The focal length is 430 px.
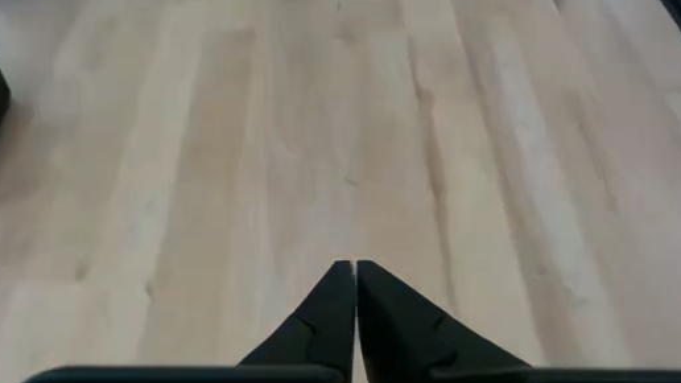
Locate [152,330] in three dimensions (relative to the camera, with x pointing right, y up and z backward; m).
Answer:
(-0.115, -0.085, -0.252)

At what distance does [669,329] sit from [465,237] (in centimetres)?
12.1

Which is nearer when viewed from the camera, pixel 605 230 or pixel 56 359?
pixel 56 359

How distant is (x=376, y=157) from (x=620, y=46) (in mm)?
240

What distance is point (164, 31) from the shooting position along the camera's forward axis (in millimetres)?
404

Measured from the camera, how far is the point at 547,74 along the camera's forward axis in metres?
0.364

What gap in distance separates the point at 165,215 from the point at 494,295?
22.4 centimetres

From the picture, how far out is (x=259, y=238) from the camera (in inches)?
11.25

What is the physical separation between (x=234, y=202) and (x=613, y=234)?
0.827ft

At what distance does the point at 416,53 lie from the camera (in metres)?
0.380

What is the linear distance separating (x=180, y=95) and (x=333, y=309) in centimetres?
33.0

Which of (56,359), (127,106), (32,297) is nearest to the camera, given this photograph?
(56,359)

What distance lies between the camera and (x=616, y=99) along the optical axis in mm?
348

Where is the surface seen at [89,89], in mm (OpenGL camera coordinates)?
(-223, 91, -364)

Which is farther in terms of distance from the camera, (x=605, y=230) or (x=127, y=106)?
(x=127, y=106)

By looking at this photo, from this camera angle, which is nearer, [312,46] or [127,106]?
[127,106]

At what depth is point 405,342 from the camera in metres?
0.066

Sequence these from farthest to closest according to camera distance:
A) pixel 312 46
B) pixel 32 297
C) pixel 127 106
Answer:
pixel 312 46
pixel 127 106
pixel 32 297

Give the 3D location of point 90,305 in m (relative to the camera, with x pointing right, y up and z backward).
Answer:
(-0.160, -0.073, -0.260)

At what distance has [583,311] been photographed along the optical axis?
0.259 m

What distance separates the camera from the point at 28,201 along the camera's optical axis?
302 millimetres

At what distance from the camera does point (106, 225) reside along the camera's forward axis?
0.291 m

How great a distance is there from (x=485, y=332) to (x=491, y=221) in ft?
0.246
